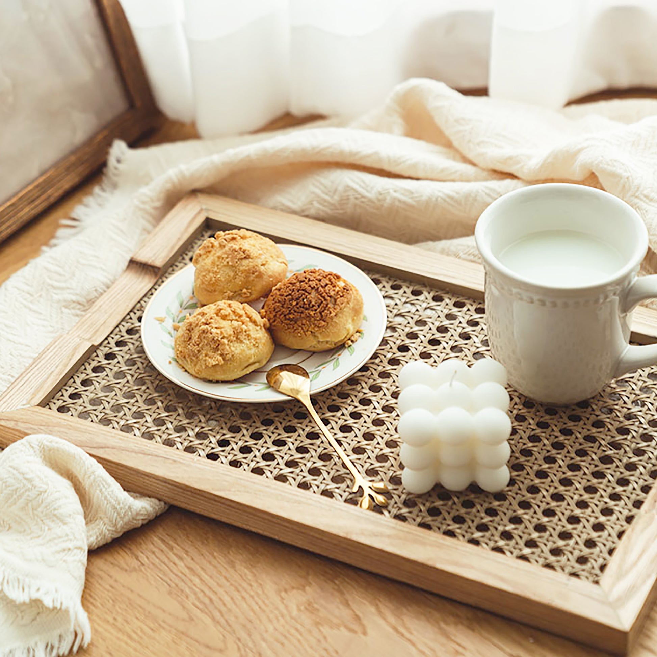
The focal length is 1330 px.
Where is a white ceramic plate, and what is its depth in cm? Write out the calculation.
Pixel: (255, 380)
Opposite edges: (143, 343), (384, 323)
Span in pixels = √((384 - 143)² + (343 - 323)²) = 242 px
Physical span ≈ 15.2 cm
Depth = focal length · physical span / span in pixels = 1330 · 15.2 / 242 = 83.5 cm
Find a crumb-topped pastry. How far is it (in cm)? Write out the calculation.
Pixel: (314, 310)
Opposite edges: (263, 315), (361, 306)
Span in pixels = √((361 - 263)² + (315 - 306)²) = 98 px
Physical span ≈ 6.1 cm
Depth = focal length · physical span / span in pixels = 1330 · 6.1 / 98 = 82.8 cm
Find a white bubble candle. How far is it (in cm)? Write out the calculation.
Pixel: (454, 425)
Opposite edges: (452, 359), (456, 489)
Span in pixels = √((456 - 452)² + (489 - 359)²) = 130 px
Physical span ≈ 7.2 cm
Depth = focal length · physical span / span in pixels = 1330 · 7.2 / 130 = 73.7 cm
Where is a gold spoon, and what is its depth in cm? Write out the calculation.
Pixel: (301, 392)
Opposite edges: (279, 366), (379, 505)
Span in pixels = √((379 - 279)² + (505 - 366)²) = 171 px
Physical span ≈ 10.4 cm
Depth = focal length · physical span / span in pixels = 1330 · 10.4 / 171 = 80.9 cm
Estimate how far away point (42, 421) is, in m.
0.80
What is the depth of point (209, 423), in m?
0.81
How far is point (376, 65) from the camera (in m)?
1.07
